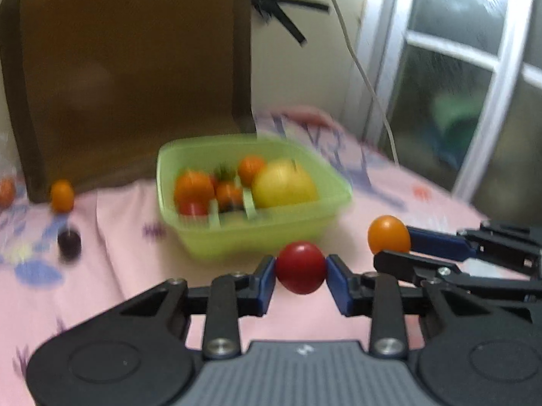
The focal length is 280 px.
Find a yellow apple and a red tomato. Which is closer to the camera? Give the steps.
Yellow apple: at (284, 183), depth ≈ 25.2 cm
Red tomato: at (301, 267), depth ≈ 13.8 cm
Comparison: 13.8 < 25.2
Answer: red tomato
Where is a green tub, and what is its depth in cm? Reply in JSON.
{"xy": [259, 234], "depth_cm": 21.8}
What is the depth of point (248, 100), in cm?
44.8
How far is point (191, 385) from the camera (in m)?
0.043
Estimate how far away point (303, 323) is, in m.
0.189
